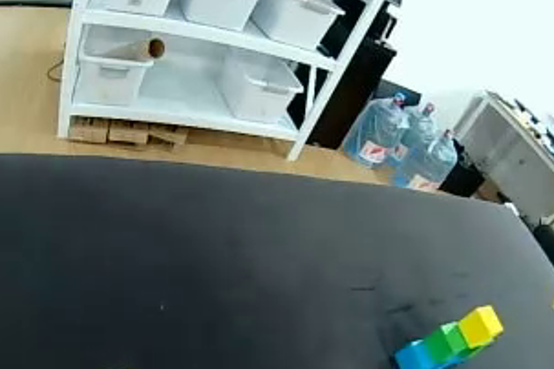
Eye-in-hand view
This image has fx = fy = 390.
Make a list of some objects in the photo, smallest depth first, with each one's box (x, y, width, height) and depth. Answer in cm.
yellow cube: [457, 305, 46, 44]; 32.4 cm
green cube: [422, 323, 48, 41]; 33.2 cm
cardboard tube: [102, 37, 63, 25]; 125.3 cm
white plastic bin: [75, 51, 79, 55]; 128.7 cm
white metal shelf: [71, 60, 227, 81]; 157.8 cm
white plastic bin: [221, 49, 83, 73]; 158.0 cm
plastic water bottle: [388, 102, 51, 64]; 195.9 cm
plastic water bottle: [391, 130, 66, 62]; 200.0 cm
plastic water bottle: [342, 93, 66, 75]; 201.2 cm

